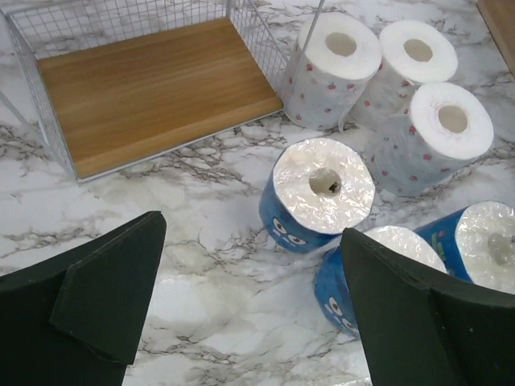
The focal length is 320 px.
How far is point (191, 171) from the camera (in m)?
0.420
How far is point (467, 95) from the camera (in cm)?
39.3
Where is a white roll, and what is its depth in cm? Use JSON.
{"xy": [340, 60], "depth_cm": 37.9}
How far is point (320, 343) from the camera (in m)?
0.371
